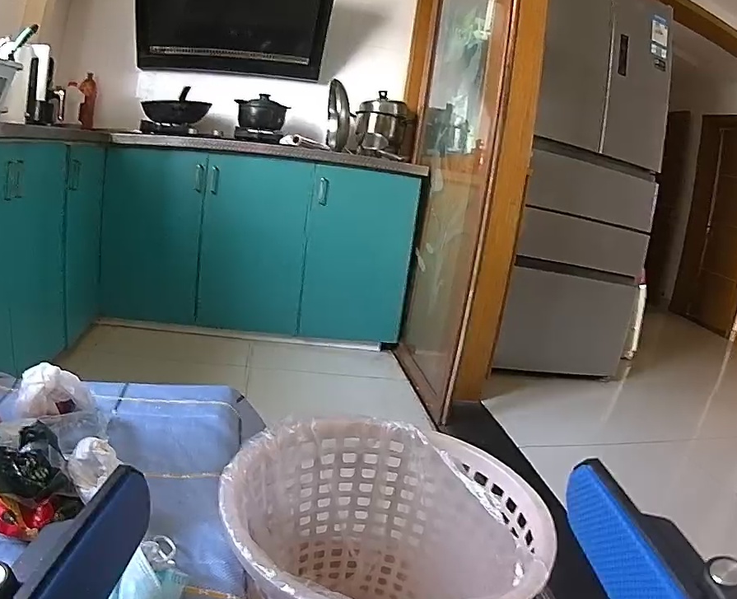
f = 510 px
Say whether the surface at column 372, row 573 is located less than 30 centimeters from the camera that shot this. no
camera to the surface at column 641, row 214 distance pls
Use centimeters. 201.1 centimeters
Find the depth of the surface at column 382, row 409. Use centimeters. 166.4 centimeters
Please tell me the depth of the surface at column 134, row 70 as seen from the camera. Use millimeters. 2119 millimeters
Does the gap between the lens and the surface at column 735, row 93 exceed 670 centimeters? no
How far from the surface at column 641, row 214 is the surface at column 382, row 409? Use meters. 1.437 meters
